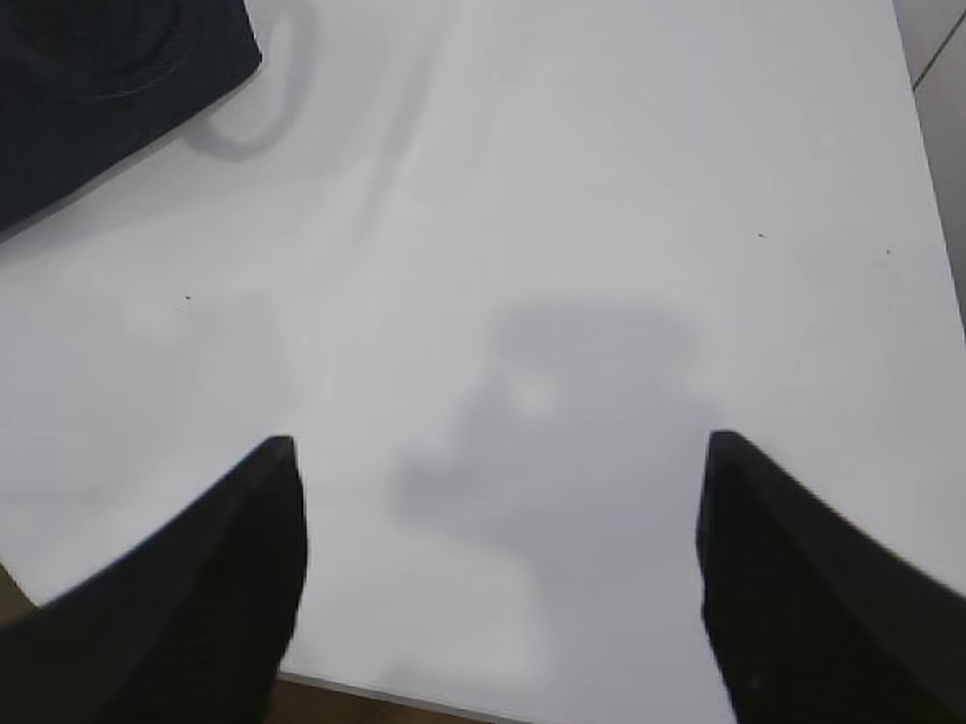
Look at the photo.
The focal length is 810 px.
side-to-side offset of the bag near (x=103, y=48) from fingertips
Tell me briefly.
Probably 16.2 cm left.
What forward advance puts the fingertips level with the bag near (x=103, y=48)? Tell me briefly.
Around 26.6 cm to go.
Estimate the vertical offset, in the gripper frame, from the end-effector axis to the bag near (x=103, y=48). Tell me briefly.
Around 3.5 cm up, I think.
